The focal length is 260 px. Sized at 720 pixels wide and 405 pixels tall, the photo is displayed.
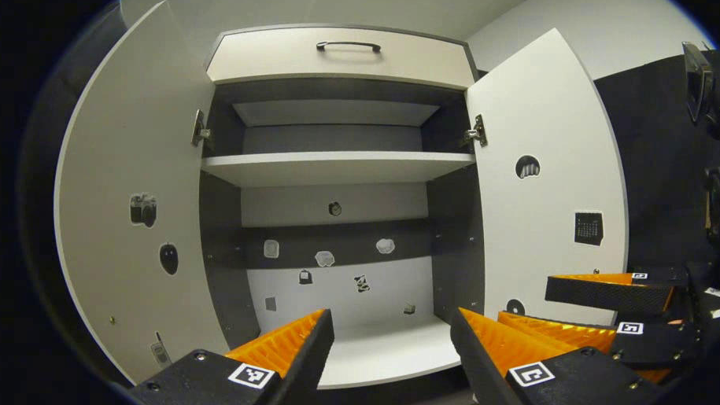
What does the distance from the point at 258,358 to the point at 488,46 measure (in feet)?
7.208

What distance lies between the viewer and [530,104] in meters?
0.256

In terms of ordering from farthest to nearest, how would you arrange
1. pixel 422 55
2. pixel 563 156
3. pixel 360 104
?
pixel 360 104, pixel 422 55, pixel 563 156

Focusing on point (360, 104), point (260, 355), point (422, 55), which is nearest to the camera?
point (260, 355)

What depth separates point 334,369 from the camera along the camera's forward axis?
0.416 m

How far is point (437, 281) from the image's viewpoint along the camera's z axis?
2.038 ft

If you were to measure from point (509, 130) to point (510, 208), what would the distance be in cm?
13.4

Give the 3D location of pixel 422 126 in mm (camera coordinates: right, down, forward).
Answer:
(171, -246, 665)

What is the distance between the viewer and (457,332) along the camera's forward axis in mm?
123

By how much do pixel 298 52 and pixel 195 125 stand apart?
0.231 meters

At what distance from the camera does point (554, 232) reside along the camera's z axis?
238 mm

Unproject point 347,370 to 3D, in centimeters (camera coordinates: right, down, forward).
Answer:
(-4.0, 38.8, 40.6)

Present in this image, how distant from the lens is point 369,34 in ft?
1.316

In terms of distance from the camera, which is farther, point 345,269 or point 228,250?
point 345,269

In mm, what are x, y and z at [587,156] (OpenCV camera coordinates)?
(239, -57, 182)

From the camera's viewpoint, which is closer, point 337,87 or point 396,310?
point 337,87

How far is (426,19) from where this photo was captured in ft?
4.548

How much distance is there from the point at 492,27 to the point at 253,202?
2.101 m

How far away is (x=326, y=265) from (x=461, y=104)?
0.537 m

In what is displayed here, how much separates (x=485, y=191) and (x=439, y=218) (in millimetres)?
226

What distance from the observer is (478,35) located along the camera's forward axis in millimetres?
1468

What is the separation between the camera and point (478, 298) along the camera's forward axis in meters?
0.427

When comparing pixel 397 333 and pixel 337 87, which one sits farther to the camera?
pixel 397 333
